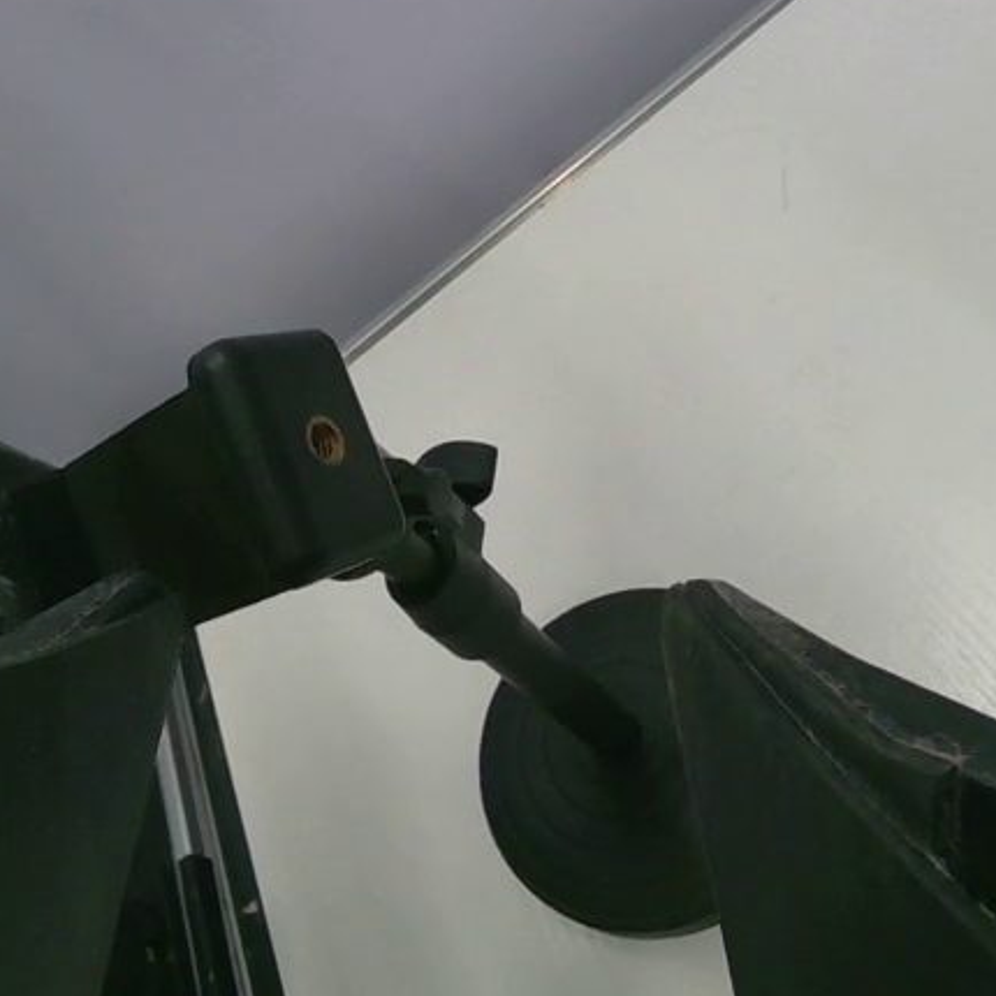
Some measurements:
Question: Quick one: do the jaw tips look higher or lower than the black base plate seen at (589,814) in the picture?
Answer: The jaw tips are higher in the picture.

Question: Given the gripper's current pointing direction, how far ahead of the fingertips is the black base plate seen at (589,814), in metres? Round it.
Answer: The black base plate seen at (589,814): 0.04 metres.

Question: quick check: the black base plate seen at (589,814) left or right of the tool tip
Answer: right

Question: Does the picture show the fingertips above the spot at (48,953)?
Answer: Yes.

